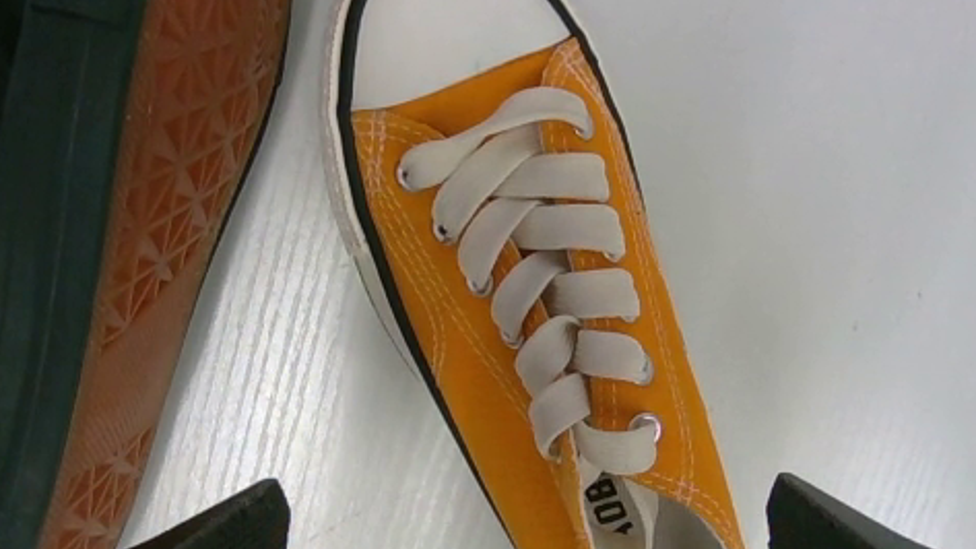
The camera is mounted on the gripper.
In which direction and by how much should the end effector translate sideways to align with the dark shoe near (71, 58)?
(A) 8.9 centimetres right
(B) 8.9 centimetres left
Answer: (B) 8.9 centimetres left
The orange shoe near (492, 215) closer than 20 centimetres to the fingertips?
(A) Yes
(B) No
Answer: (A) Yes
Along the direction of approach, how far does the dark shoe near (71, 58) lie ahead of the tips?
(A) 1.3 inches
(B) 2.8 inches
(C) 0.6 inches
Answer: (B) 2.8 inches
